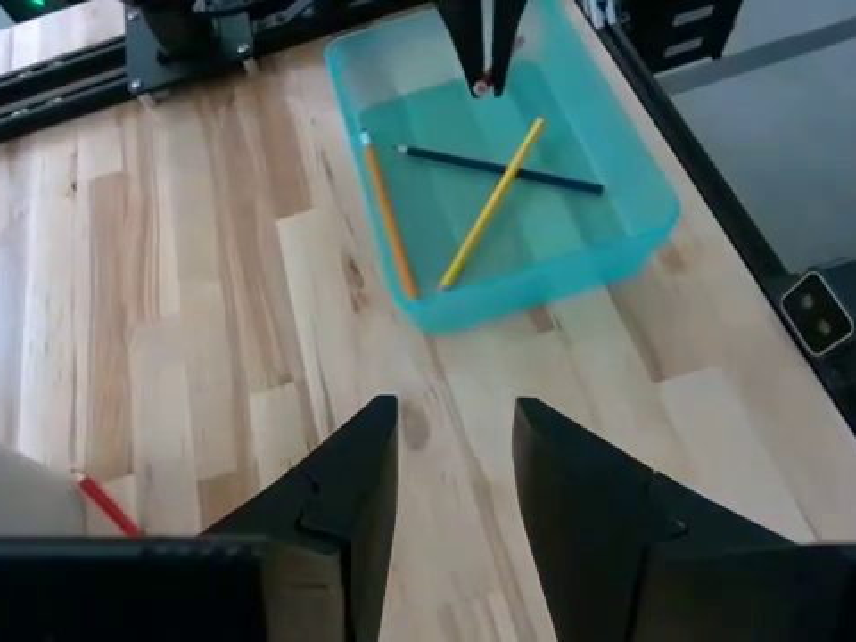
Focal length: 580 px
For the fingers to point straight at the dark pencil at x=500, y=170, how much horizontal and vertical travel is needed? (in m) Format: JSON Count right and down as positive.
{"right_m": 0.058, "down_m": -0.015}

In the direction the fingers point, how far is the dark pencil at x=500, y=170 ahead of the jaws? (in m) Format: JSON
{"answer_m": 0.377}

